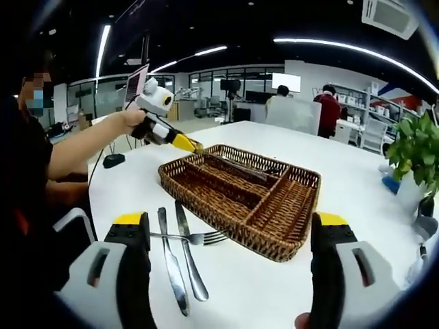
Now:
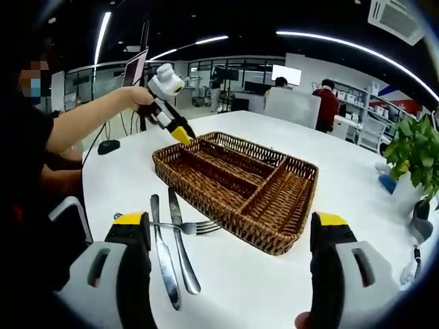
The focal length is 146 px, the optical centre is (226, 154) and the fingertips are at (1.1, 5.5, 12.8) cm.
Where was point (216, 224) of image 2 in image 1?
[222, 235]
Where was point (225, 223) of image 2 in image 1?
[231, 234]
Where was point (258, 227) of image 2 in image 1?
[263, 236]
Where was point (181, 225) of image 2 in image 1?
[188, 236]
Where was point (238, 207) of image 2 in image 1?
[243, 217]
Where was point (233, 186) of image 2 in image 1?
[238, 198]
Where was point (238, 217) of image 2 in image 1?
[243, 227]
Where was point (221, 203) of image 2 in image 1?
[227, 214]
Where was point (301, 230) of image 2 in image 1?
[304, 237]
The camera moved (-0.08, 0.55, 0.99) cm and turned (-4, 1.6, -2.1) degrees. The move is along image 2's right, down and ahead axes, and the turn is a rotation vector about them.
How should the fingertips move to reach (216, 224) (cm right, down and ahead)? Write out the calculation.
Same point in image 1: (222, 235)
Lens distortion: too large to triangulate
Estimated depth ≈ 22.6 cm
Right of the camera ≈ -1.8 cm
Down from the camera ≈ 12.0 cm
From the fingertips = (right, down, depth) − fingertips = (-1.8, 12.0, 22.6) − (1.1, 5.5, 12.8) = (-2.9, 6.5, 9.8) cm
Between the fingers? no
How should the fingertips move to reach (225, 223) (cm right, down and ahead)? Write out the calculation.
Same point in image 1: (231, 234)
Lens distortion: too large to triangulate
Estimated depth ≈ 21.8 cm
Right of the camera ≈ -0.2 cm
Down from the camera ≈ 11.3 cm
From the fingertips = (right, down, depth) − fingertips = (-0.2, 11.3, 21.8) − (1.1, 5.5, 12.8) = (-1.3, 5.8, 9.0) cm
Between the fingers? no
